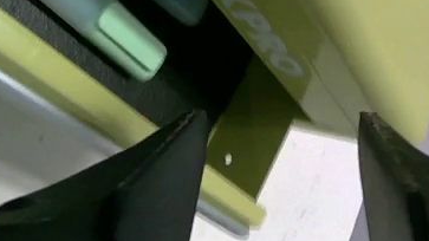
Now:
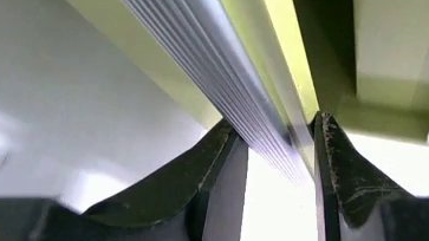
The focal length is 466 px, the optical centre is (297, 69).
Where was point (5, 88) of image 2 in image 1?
out of view
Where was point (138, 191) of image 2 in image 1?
on the gripper
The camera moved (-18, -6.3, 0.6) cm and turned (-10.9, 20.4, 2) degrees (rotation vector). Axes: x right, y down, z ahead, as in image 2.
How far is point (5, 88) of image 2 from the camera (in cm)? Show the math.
Match in image 1: out of view, so can't triangulate
Estimated depth ≈ 12.7 cm
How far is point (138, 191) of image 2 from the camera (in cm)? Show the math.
Match in image 1: it moves with the camera, so can't triangulate
Estimated depth ≈ 8.0 cm
